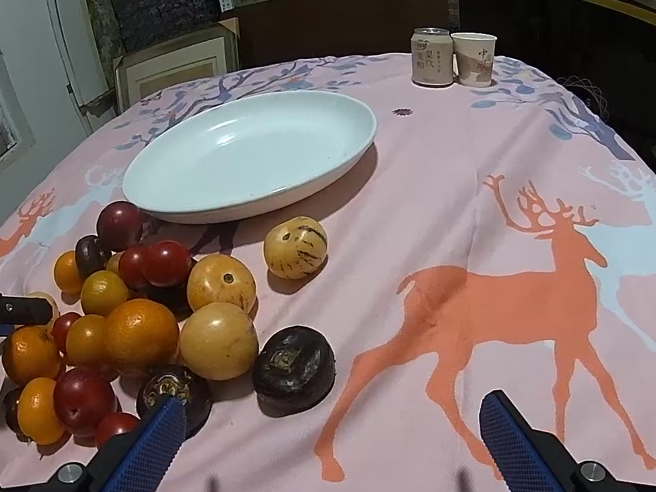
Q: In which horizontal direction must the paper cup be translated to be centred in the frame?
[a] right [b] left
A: [b]
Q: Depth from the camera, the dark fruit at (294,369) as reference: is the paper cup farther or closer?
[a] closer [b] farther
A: [b]
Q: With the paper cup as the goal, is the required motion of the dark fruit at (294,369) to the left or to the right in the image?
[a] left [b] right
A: [b]
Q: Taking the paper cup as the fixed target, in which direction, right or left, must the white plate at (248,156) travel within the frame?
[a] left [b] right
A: [b]
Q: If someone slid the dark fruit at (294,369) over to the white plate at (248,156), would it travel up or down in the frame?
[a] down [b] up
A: [b]
